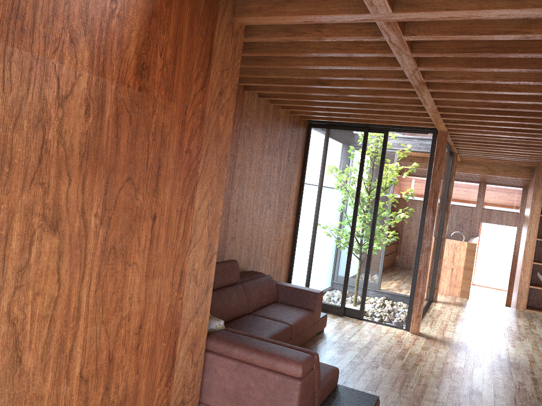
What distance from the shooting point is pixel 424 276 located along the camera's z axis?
525 cm

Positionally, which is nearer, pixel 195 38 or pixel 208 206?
pixel 195 38

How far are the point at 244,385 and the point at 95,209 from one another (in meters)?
1.36

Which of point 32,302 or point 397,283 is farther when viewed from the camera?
point 397,283

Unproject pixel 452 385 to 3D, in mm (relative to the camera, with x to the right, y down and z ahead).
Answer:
(1449, 1495, 3906)

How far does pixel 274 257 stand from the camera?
17.9 ft

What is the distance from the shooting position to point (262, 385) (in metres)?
2.52

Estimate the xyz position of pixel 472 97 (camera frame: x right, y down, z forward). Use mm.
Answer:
(1466, -822, 3543)

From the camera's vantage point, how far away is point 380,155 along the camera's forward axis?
18.2ft

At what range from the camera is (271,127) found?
492 cm

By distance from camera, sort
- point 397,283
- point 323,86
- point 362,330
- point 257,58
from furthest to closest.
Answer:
point 397,283, point 362,330, point 323,86, point 257,58

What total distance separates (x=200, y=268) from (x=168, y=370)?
522 millimetres

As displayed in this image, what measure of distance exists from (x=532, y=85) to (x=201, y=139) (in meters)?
2.29

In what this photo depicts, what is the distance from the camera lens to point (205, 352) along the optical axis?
2.67m

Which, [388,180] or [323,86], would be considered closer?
[323,86]

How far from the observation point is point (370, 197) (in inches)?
220

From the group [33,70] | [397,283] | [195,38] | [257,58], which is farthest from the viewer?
[397,283]

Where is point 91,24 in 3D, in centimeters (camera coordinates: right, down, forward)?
(-64, -62, 161)

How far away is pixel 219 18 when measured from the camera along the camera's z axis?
7.58ft

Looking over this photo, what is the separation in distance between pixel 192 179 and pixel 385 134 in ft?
12.2

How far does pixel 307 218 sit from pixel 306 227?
0.38ft

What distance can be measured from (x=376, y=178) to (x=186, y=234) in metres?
3.67

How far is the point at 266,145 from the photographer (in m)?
4.87
